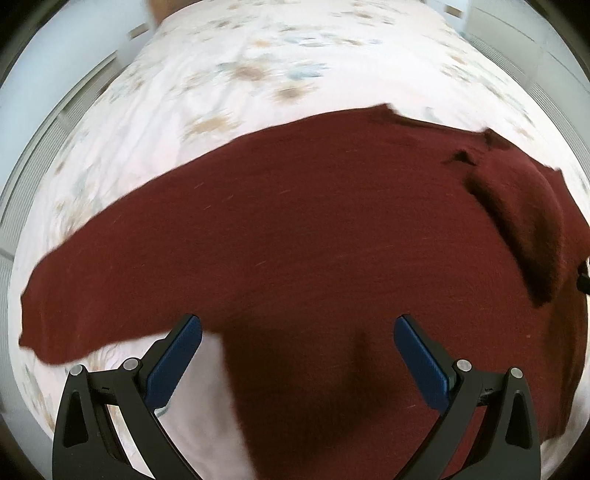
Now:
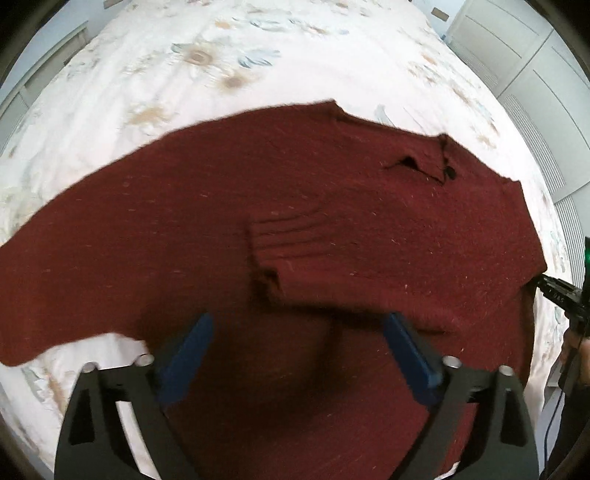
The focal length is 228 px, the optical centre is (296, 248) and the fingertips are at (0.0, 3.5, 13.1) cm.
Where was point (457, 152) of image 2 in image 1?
[502, 145]
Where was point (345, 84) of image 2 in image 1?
[393, 89]
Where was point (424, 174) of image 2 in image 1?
[477, 167]
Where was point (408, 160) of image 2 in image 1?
[461, 155]
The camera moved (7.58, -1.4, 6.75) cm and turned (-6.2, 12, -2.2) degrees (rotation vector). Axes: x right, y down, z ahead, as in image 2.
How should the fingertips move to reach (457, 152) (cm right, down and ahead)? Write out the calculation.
Match in image 1: (502, 145)
Lens distortion: too large to triangulate
Depth ≈ 19.5 cm
Right of the camera ≈ 18.6 cm
Down from the camera ≈ -11.0 cm
From the fingertips = (right, down, depth) − fingertips = (18.6, -11.0, 19.5) − (0.0, 3.5, 13.1) = (18.6, -14.5, 6.4) cm
Would the fingertips close on that exact spot? no
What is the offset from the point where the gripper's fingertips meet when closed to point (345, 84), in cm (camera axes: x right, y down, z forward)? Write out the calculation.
Match in image 1: (393, 89)
Lens distortion: too large to triangulate
Depth ≈ 21.4 cm
Right of the camera ≈ 5.9 cm
Down from the camera ≈ -19.5 cm
From the fingertips = (right, down, depth) − fingertips = (5.9, -19.5, 21.4) − (0.0, 3.5, 13.1) = (5.9, -23.0, 8.3) cm
Would the fingertips close on that exact spot? no
